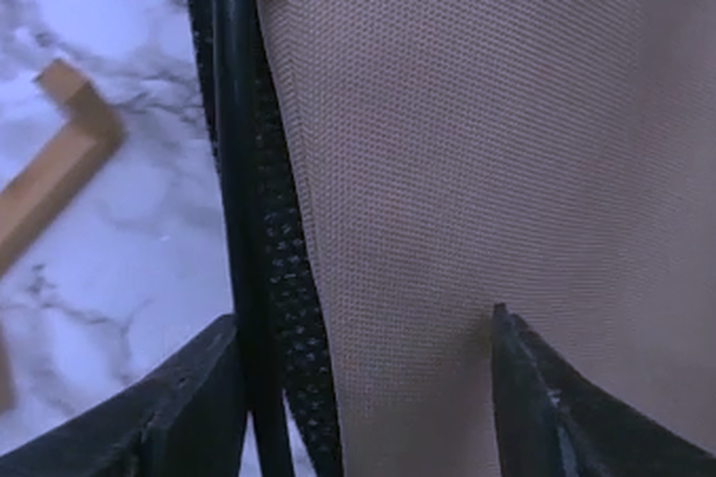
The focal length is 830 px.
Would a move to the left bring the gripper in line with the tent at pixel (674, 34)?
nope

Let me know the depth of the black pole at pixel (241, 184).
11.9 centimeters

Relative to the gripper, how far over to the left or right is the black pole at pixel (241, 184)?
left 1.7 centimeters

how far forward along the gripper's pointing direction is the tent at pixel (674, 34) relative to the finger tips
4.3 centimeters

